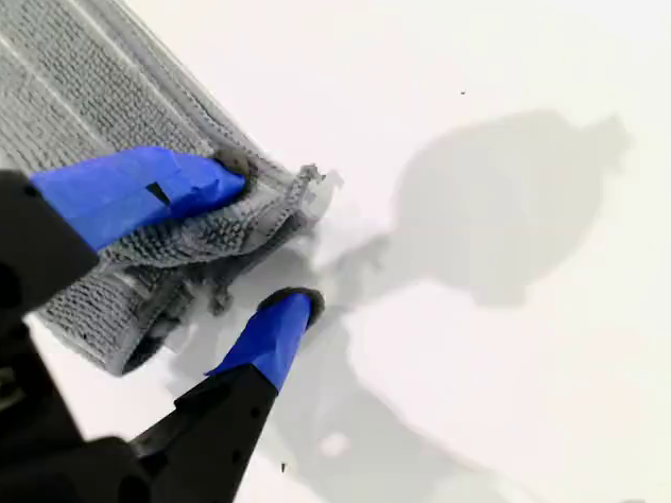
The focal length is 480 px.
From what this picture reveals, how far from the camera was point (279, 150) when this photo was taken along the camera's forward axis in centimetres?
15.6

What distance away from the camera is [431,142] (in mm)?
140

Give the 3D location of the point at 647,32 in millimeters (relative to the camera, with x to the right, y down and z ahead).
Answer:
(74, -52, 113)

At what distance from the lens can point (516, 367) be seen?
0.510 feet

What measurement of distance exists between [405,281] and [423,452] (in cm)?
5.8

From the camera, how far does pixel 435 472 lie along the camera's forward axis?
6.40 inches

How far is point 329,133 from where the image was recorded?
14.7 cm

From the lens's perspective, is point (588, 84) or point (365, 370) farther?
point (365, 370)

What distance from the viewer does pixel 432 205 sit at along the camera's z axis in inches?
5.87

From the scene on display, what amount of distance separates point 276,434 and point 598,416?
107 mm

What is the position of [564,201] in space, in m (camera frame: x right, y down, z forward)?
(0.066, -0.015, 0.138)

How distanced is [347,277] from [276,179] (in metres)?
0.045

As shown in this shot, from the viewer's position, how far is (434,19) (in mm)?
124

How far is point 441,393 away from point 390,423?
0.022m

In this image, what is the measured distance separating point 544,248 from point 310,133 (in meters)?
0.080

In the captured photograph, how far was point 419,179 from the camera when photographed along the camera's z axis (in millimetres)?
146

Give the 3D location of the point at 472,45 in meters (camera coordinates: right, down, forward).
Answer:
(0.036, -0.054, 0.125)

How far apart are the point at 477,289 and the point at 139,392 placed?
132mm

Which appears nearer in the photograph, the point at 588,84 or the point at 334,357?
the point at 588,84

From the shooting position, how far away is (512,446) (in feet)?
0.509
